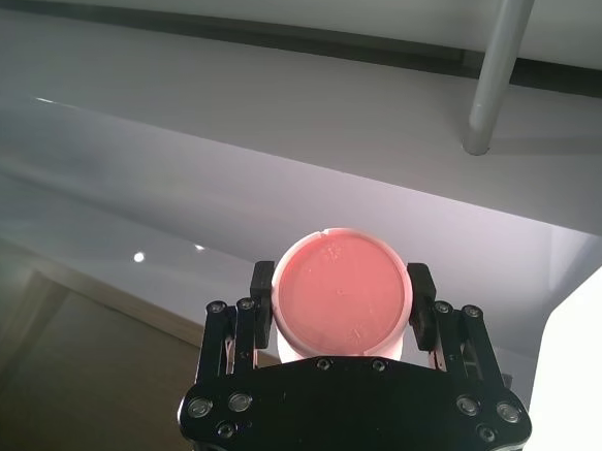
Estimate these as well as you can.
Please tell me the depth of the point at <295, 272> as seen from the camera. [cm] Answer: Roughly 15.9 cm
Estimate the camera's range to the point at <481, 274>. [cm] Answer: Roughly 83.3 cm
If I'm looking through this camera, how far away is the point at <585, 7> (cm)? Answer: Roughly 69.9 cm
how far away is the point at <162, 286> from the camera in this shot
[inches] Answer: Roughly 53.8 in
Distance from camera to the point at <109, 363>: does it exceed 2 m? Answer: Nope
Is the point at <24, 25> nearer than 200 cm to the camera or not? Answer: Yep
